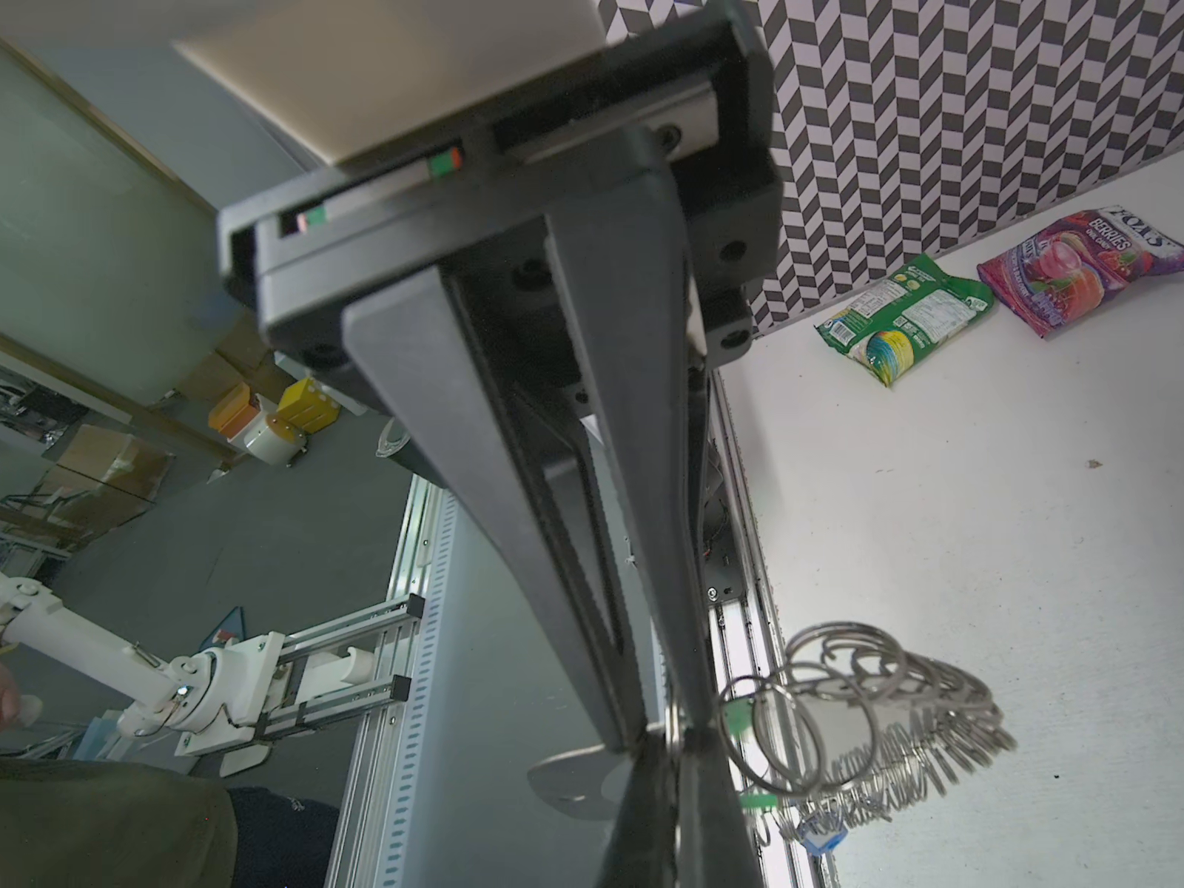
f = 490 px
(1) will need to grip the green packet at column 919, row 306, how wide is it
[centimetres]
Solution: roughly 15.4cm
